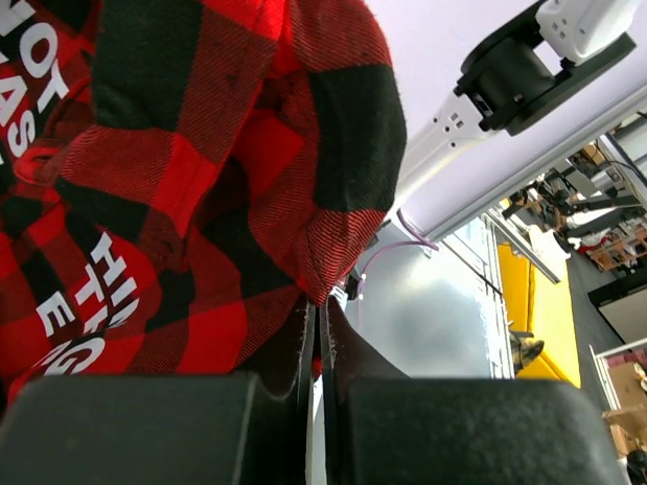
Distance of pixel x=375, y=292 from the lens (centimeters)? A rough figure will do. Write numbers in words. seventy-three centimetres
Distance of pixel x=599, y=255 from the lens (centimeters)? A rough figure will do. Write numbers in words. five hundred eighty-five centimetres
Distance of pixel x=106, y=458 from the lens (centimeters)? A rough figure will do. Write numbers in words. three centimetres
